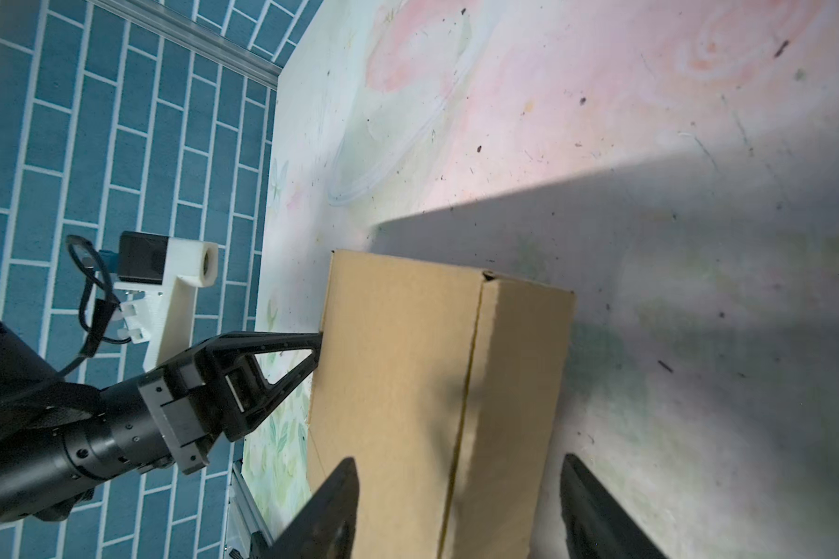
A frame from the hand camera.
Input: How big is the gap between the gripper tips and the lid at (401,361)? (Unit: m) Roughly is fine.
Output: About 0.05 m
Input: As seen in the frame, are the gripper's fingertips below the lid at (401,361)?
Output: Yes
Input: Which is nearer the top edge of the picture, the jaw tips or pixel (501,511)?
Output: The jaw tips
